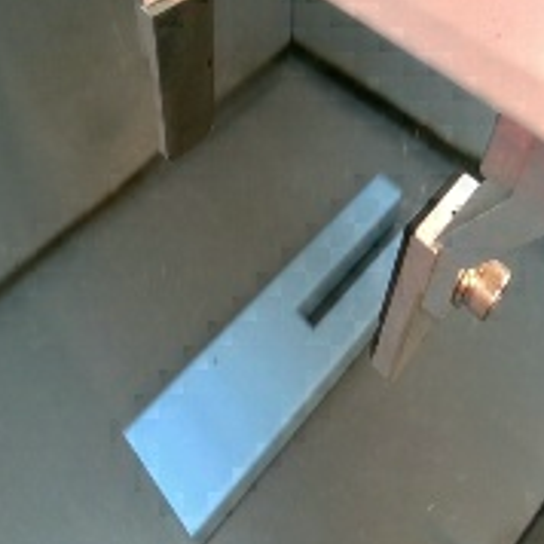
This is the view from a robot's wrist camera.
1. For this image, determine the depth of the spot at 313,472. In cm, please. Leave out the unit.
17.9
2. What's the as-the-crow-flies distance from the spot at 71,249 to the spot at 395,505 (cm)? Leave out the unit.
17.0
3. The spot at 233,401 or the spot at 200,328: which one is nearer the camera?
spot at 233,401
4. Camera-wise, the spot at 435,178 or the spot at 395,505, which is closer?
spot at 395,505
5. Need depth of the spot at 93,53 from the camera. In cm, please. Leave out the unit.
23.3
6. What is the distance between the camera and the spot at 71,249 (cm)? Leave out the unit.
22.9
